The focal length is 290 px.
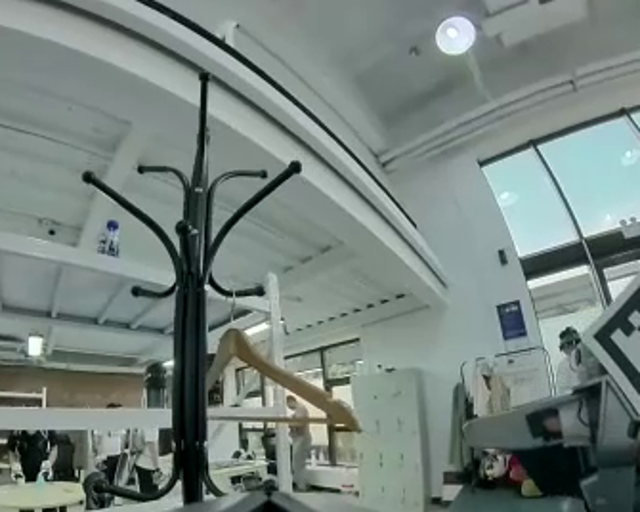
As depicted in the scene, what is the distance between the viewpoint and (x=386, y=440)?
3.169 meters

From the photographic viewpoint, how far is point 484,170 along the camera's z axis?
4.330 metres

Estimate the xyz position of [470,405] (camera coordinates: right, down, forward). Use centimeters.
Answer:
(181.9, 159.5, 292.4)

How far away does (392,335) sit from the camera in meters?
4.002

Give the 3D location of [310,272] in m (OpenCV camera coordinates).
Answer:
(-0.091, 0.155, 2.871)

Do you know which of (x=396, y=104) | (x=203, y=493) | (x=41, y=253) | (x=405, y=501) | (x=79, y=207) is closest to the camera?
(x=203, y=493)

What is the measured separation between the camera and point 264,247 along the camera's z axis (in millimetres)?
2644

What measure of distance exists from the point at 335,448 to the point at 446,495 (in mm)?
1944

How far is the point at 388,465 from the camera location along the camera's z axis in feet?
9.867

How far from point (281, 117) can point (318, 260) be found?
4.942 ft

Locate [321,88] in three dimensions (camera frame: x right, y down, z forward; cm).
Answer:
(8.0, -215.5, 373.2)

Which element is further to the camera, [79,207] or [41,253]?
[79,207]

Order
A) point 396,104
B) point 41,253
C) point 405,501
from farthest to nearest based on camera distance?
1. point 396,104
2. point 405,501
3. point 41,253

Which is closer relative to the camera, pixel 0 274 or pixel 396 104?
pixel 0 274

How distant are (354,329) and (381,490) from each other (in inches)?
91.60

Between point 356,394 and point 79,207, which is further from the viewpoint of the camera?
point 356,394

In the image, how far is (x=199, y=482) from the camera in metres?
0.276

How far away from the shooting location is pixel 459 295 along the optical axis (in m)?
3.740

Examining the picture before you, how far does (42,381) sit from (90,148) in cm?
379.9

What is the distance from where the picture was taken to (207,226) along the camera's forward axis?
1.574 ft

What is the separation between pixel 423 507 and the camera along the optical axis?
8.443 ft

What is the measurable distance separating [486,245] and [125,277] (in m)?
4.151

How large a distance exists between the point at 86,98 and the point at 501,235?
4.337 m
